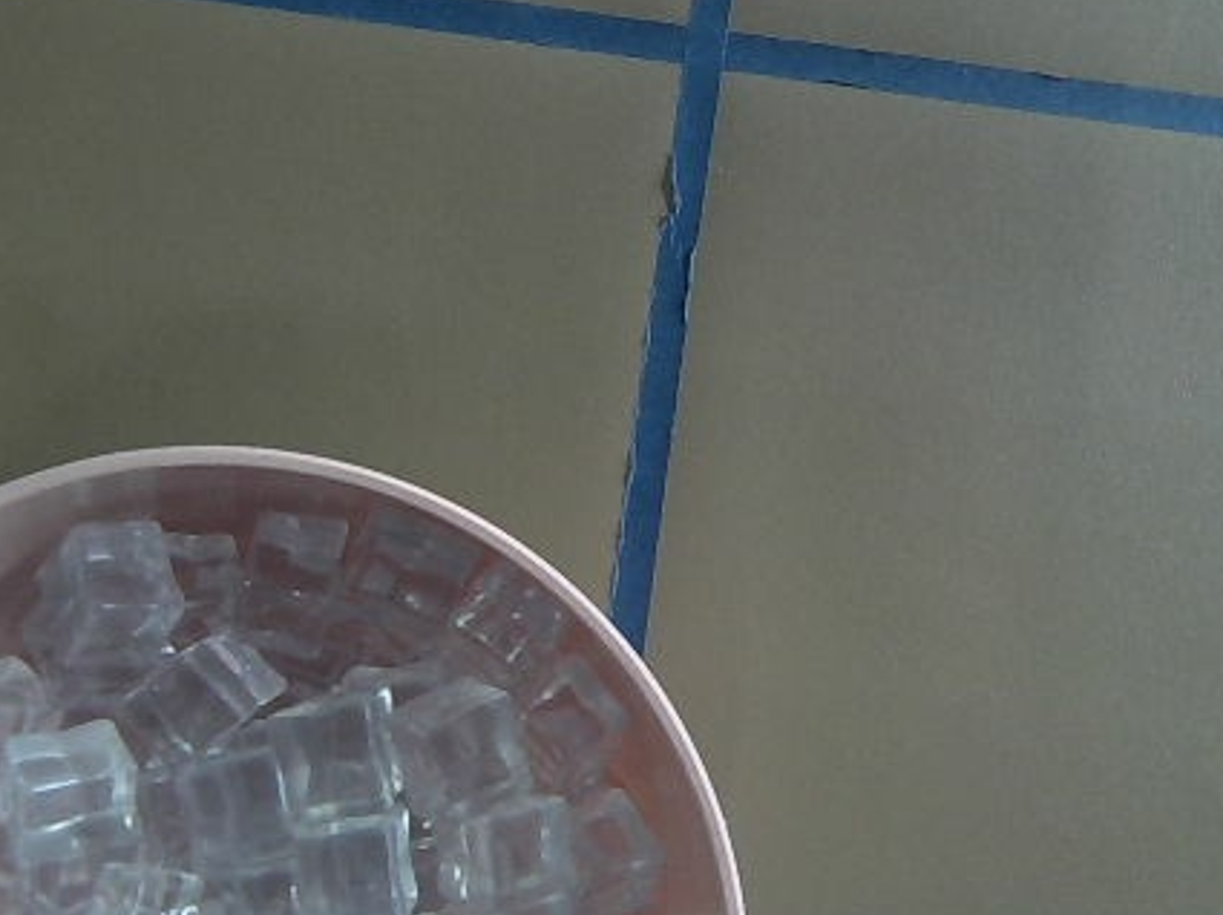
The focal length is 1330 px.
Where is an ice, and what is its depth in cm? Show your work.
Pixel: (453, 732)
Endpoints: (439, 689), (474, 805)
Span in the image = sqrt((474 - 439)**2 + (805 - 689)**2) = 121 px
True span ~ 2.6 cm
Distance from the camera = focal length * true span / span in the image = 1330 * 2.6 / 121 = 28.6 cm
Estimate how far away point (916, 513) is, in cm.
35.0
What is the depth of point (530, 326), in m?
0.348
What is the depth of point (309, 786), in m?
0.278
